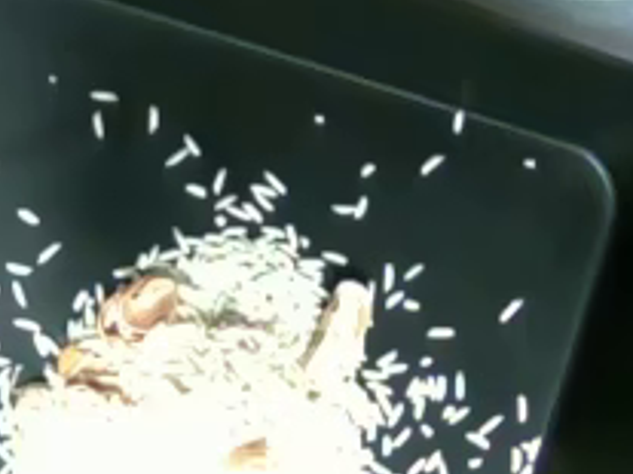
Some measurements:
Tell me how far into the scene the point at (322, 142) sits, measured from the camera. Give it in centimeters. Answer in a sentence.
Its depth is about 26.1 centimeters.
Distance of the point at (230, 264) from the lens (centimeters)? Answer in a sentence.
I'd say 25.2 centimeters.
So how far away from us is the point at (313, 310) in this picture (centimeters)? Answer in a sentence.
That's 25.7 centimeters.
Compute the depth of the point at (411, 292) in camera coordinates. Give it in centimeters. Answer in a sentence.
It's 26.5 centimeters away.
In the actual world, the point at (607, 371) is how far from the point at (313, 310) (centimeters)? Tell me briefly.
7.3 centimeters
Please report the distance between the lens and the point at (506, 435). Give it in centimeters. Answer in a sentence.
That's 27.1 centimeters.
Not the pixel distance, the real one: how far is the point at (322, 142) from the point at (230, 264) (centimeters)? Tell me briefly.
Roughly 3.9 centimeters.
